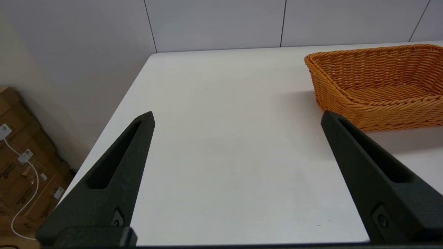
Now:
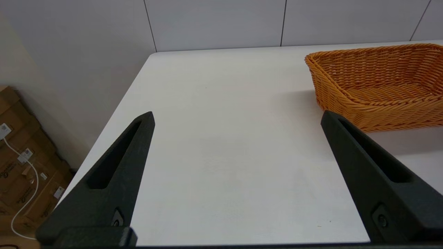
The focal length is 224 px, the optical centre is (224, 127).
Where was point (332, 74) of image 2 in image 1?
[331, 75]
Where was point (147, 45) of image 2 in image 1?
[147, 46]
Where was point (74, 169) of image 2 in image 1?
[74, 170]
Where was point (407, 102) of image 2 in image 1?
[405, 102]
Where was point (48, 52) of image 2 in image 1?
[49, 52]
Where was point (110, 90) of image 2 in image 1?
[111, 91]
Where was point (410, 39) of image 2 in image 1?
[409, 40]
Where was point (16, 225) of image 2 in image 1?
[16, 226]
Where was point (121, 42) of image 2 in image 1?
[121, 42]
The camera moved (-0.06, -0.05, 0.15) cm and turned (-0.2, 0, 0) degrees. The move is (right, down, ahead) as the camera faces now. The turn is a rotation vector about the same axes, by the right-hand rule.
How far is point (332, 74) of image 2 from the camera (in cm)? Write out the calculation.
Match in image 1: (331, 75)
Lens distortion: small
With the camera's turn undone = (331, 75) rotated by (0.2, 0, 0) degrees = (331, 74)
Shift in x = 331 - 332 = -1 px, too small to triangulate
Depth: about 47.7 cm
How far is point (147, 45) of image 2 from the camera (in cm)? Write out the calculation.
Match in image 1: (147, 46)
Lens distortion: small
With the camera's turn undone = (147, 46) rotated by (0.2, 0, 0) degrees = (147, 45)
Shift in x = 147 - 147 = 0 px, too small to triangulate
Depth: about 69.3 cm
